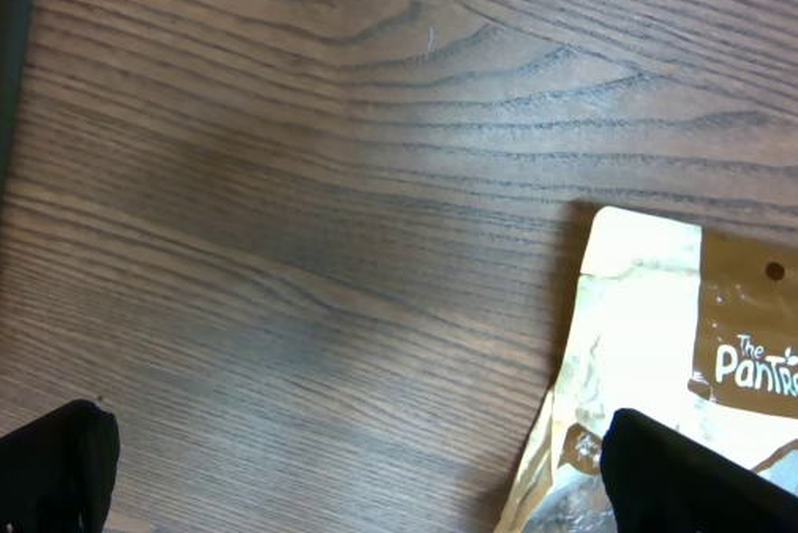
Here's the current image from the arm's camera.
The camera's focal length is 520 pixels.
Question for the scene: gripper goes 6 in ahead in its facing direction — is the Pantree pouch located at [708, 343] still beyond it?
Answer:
No.
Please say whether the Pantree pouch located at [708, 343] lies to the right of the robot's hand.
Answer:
Yes.
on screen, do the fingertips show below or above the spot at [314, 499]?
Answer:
Above.
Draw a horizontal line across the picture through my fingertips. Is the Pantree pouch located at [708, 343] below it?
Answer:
No.
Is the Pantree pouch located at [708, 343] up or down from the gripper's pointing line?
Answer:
Down.
